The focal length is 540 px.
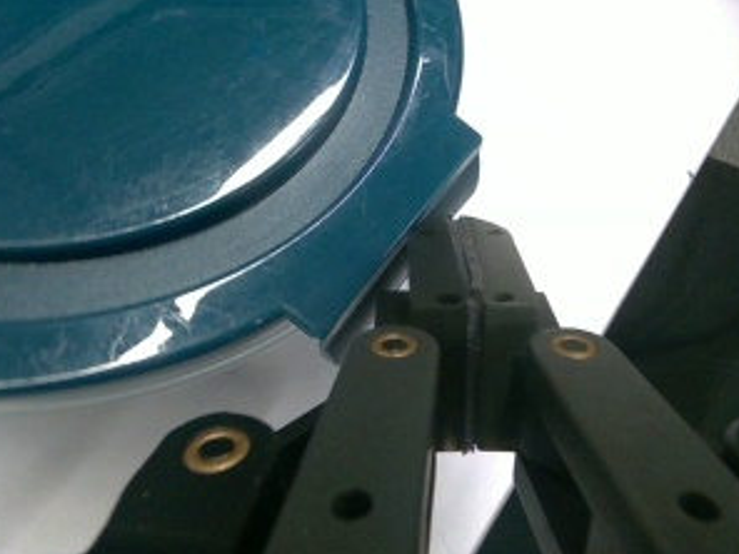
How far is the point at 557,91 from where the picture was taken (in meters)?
0.201

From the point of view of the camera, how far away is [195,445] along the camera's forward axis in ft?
0.209

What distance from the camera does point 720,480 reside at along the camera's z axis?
51mm

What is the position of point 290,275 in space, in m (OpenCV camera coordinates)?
(-0.014, 0.000, 0.101)

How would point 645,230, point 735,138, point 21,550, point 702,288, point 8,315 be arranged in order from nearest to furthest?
point 8,315 < point 21,550 < point 645,230 < point 702,288 < point 735,138

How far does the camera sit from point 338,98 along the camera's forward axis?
12.2cm

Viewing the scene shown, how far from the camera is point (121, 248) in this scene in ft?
0.330

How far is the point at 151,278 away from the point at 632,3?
234 mm

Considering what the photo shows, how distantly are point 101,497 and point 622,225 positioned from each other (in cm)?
17.4

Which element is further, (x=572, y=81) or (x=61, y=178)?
(x=572, y=81)

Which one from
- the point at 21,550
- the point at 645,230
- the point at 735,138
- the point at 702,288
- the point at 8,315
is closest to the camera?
the point at 8,315

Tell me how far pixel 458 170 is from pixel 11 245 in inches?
3.40

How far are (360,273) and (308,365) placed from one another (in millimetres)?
48

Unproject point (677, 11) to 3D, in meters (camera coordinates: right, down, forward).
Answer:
(0.139, -0.120, 0.231)

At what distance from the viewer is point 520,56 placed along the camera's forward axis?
0.667ft

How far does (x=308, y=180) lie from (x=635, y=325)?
268 mm

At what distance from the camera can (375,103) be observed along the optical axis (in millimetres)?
127

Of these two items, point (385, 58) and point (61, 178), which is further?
point (385, 58)

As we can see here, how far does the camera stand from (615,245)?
0.178 metres

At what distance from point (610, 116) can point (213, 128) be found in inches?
6.16

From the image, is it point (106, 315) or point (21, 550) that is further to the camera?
point (21, 550)

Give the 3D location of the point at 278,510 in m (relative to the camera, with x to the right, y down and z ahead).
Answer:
(-0.010, 0.026, 0.062)

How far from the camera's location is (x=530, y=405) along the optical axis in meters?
0.078
